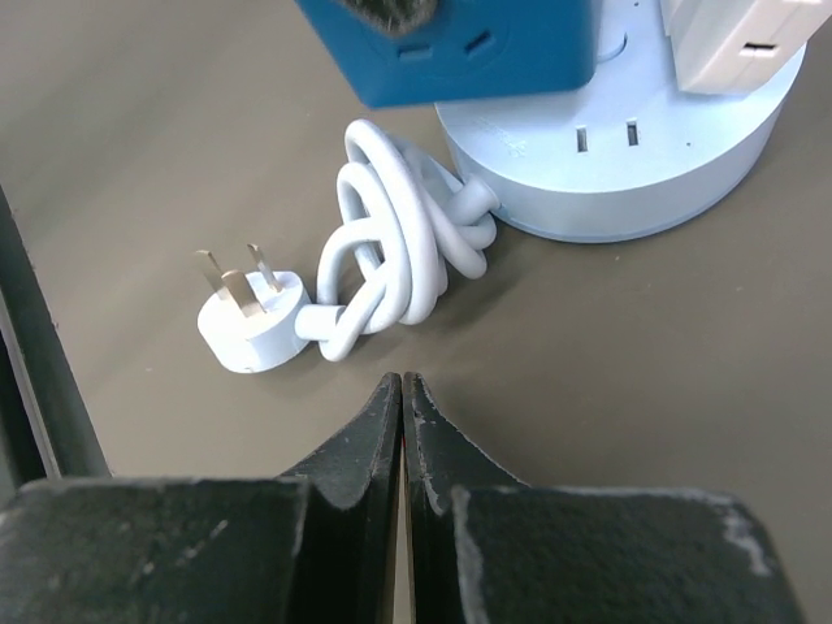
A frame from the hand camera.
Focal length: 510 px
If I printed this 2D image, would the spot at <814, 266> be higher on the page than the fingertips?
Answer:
yes
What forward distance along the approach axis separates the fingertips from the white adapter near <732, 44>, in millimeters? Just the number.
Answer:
34
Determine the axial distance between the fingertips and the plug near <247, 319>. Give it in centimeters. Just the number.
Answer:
2.4
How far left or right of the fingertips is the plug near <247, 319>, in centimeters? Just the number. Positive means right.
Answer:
-5.0
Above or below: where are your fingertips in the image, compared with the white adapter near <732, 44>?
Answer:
below
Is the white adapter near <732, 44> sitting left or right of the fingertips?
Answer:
right
